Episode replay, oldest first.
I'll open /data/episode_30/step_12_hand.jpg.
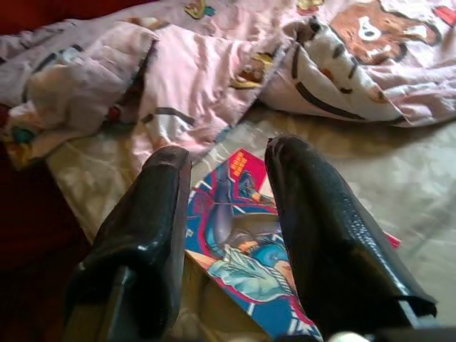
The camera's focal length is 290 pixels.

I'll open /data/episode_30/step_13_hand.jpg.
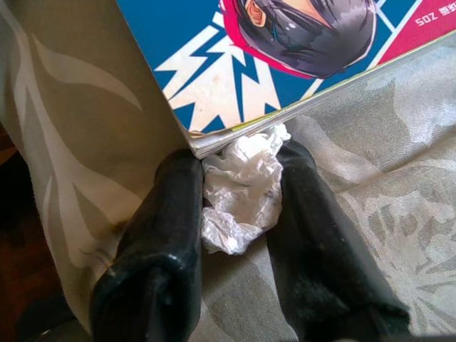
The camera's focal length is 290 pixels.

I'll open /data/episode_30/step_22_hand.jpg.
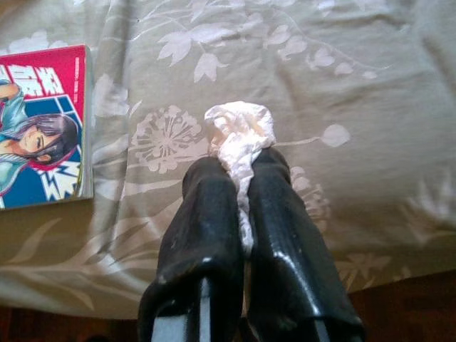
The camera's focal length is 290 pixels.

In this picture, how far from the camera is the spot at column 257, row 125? 98 millimeters
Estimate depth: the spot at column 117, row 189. 241 millimeters
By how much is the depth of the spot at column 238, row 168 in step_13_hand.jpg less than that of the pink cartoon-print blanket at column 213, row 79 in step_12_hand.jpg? 354 millimeters
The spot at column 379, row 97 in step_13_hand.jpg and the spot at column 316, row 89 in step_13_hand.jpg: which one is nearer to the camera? the spot at column 316, row 89 in step_13_hand.jpg
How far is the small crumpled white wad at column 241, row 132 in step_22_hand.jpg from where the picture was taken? 94 millimeters
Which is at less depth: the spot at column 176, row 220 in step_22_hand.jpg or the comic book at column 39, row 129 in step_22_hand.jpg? the spot at column 176, row 220 in step_22_hand.jpg
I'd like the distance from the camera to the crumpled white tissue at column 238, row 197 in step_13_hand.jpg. 77 millimeters
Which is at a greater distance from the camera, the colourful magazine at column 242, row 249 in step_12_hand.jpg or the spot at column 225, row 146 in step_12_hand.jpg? the spot at column 225, row 146 in step_12_hand.jpg
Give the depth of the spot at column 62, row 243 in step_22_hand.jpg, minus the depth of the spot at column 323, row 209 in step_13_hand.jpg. 175 millimeters
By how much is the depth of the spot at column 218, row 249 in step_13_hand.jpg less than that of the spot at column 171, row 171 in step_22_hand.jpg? 167 millimeters
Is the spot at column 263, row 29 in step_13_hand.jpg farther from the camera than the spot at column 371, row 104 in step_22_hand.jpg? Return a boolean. false
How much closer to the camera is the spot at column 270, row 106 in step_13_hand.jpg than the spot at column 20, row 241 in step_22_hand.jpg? 156 millimeters
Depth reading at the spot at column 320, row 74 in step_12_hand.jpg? 380 millimeters
